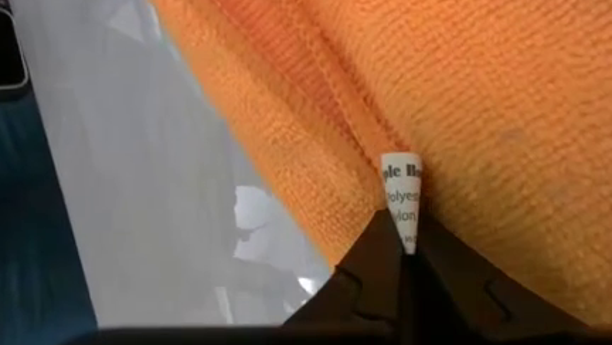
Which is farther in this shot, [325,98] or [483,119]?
[325,98]

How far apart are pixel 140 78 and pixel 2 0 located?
0.135m

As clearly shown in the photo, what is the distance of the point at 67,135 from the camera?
254 mm

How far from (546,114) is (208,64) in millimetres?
90

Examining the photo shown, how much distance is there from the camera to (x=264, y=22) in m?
0.122

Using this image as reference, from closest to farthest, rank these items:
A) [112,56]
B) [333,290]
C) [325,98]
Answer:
[333,290]
[325,98]
[112,56]

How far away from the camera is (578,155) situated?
7.5cm

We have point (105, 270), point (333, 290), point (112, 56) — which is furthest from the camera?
point (105, 270)

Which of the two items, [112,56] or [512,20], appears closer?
[512,20]

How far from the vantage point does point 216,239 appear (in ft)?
0.584

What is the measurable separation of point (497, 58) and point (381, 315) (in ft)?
0.172

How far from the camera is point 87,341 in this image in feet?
0.124

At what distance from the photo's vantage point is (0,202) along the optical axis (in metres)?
0.750

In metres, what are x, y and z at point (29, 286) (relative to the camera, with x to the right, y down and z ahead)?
(-0.428, 0.176, 0.783)

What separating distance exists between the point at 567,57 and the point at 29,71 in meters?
0.279

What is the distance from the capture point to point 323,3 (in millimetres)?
108

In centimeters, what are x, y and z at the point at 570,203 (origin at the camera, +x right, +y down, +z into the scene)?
(4.7, 0.6, 7.7)

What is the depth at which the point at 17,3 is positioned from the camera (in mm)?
260

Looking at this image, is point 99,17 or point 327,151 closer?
point 327,151

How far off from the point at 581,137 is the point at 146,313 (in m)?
0.214

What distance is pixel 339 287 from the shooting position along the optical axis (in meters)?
0.069

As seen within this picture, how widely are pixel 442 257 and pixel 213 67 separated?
8.4cm

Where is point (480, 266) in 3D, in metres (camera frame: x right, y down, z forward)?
(0.029, 0.016, 0.074)
